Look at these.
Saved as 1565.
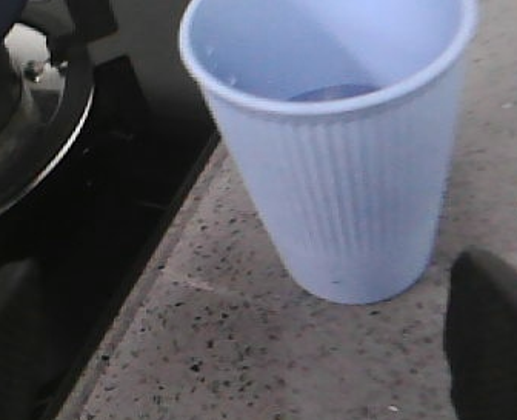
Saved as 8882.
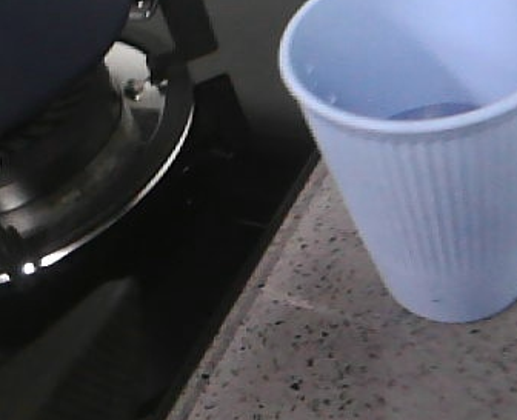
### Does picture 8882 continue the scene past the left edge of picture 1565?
yes

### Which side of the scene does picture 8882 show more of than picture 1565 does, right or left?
left

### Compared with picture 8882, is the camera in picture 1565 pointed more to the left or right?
right

